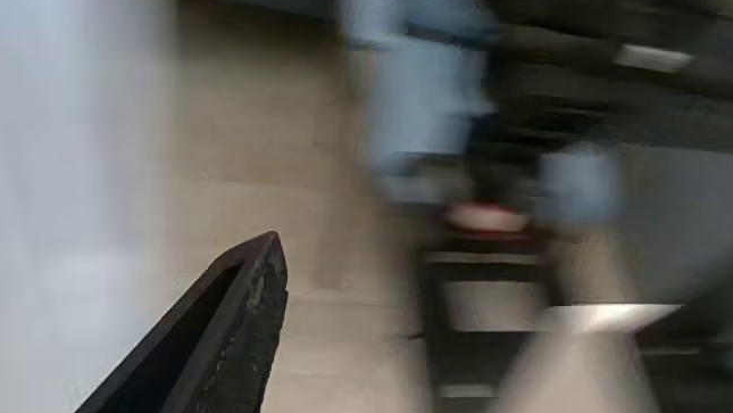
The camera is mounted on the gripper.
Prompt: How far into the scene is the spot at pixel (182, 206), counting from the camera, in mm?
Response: 1741

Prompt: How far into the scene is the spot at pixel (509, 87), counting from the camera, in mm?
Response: 527

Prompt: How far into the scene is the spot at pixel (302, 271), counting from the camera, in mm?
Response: 1676

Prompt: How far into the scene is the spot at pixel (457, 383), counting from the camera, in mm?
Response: 530

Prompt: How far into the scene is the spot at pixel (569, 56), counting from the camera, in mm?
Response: 520

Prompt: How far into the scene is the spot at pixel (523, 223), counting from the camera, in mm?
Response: 612

